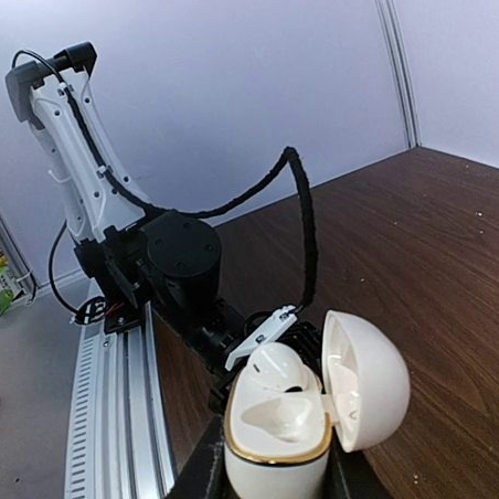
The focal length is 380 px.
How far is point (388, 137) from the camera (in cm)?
91.8
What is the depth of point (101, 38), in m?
0.620
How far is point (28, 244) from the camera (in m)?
0.705
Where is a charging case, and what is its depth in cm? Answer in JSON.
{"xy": [280, 422], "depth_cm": 7.5}
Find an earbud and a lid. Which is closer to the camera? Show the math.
Earbud: pixel (276, 367), depth ≈ 9.2 cm
Lid: pixel (364, 371), depth ≈ 7.1 cm
Comparison: 7.1 < 9.2
Closer to the camera: lid
